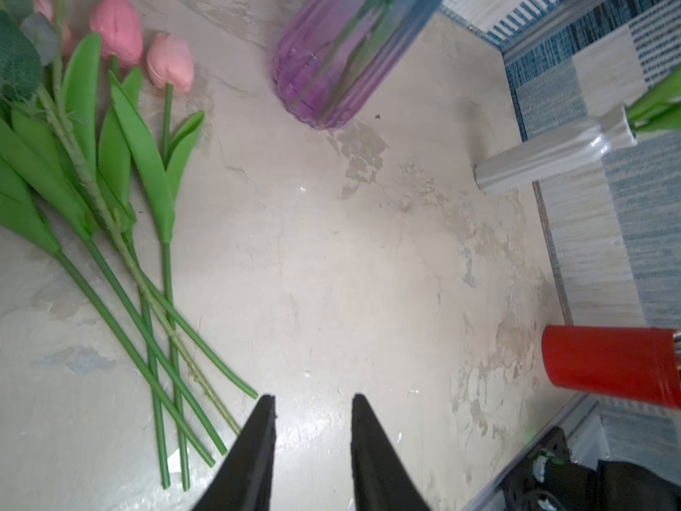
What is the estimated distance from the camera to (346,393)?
0.292 m

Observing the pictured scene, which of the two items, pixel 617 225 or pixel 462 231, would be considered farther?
pixel 617 225

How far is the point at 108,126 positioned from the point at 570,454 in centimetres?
75.2

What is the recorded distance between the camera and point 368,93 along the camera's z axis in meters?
0.283

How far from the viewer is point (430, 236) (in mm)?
416

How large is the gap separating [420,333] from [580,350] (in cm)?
33.8

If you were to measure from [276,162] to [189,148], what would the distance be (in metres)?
0.083

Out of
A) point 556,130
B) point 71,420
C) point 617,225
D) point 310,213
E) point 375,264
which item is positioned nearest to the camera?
point 71,420

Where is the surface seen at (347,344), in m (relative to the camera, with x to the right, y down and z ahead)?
(0.006, 0.087, 0.302)

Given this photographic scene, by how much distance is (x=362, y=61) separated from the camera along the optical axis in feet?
0.819

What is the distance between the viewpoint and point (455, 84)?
53.5 centimetres

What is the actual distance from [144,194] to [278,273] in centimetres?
12.5

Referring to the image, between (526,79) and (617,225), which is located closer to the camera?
(617,225)

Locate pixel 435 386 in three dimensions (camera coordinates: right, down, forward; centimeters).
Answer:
(11.6, 15.2, 37.2)

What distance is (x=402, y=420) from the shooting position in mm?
330

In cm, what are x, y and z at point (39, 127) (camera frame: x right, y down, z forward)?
(-18.4, -7.4, 15.7)

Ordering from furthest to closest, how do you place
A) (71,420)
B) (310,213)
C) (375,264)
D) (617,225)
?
1. (617,225)
2. (375,264)
3. (310,213)
4. (71,420)

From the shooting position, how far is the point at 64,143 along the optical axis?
0.522 ft

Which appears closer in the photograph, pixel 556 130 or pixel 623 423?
pixel 556 130

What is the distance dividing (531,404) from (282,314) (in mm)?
473

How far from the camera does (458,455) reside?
0.377 meters

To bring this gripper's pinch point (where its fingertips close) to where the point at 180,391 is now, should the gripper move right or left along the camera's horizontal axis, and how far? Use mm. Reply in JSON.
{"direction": "left", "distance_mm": 108}

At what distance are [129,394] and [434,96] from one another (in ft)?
1.782

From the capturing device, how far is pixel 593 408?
64.8 cm

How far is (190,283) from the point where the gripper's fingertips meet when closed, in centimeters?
16.9

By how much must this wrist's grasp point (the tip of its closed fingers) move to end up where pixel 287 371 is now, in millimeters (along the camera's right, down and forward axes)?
(-41, 50, 162)

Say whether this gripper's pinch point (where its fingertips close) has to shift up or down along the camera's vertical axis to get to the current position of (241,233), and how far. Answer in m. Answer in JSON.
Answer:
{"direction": "up", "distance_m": 0.067}
